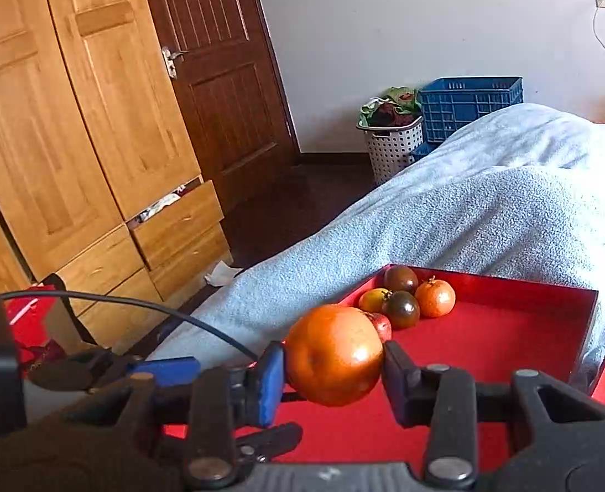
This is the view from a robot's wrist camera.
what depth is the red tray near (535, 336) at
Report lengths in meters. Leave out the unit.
0.32
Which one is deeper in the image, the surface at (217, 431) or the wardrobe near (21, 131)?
wardrobe near (21, 131)
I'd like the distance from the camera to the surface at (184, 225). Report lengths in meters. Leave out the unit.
1.67
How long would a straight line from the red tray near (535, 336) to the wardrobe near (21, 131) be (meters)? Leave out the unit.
1.45
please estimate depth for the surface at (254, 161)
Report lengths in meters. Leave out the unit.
2.61
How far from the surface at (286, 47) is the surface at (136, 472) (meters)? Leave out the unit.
2.77
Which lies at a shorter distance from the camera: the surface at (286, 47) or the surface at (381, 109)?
surface at (381, 109)
